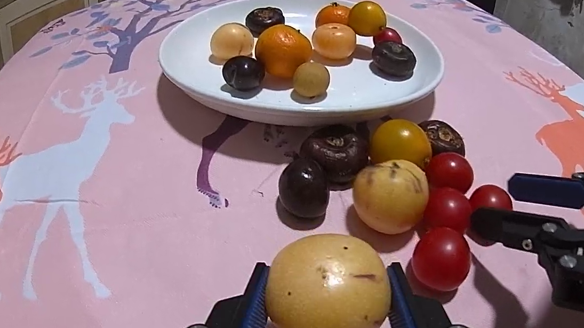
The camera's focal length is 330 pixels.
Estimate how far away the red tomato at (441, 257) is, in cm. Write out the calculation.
True span ≈ 3.0 cm
Endpoints: (431, 288), (452, 229)
Span in pixels = √((452 - 431)² + (288 - 229)²) = 63 px
Distance = focal length · true span / span in pixels = 330 · 3.0 / 63 = 15.7 cm
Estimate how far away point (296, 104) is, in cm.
24.1
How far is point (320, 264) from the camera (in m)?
0.101
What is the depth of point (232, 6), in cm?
32.3
